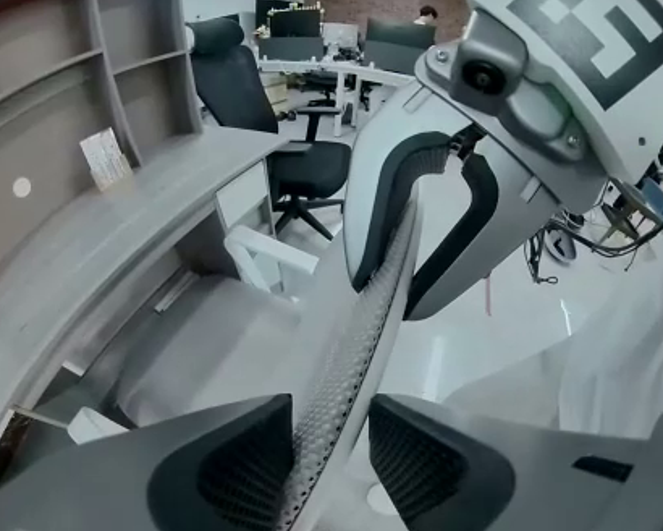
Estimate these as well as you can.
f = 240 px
1. I need to know if the spot at pixel (430, 156) is closer than 5 cm to the camera.
no
2. Which is nearer to the camera, would you say: the spot at pixel (324, 101) or the spot at pixel (372, 195)?
The spot at pixel (372, 195), by the look of it.
3. Tell me how far into the scene the spot at pixel (191, 254) sits, measured from the camera.
81.1 cm or so.
4. Is the spot at pixel (309, 232) more distant from the camera than 100 cm?
yes
5. Compute the depth of the spot at pixel (206, 314) in camera coordinates.
Looks like 66.8 cm.
6. Find out if the spot at pixel (472, 318) is farther than 160 cm from the camera
no
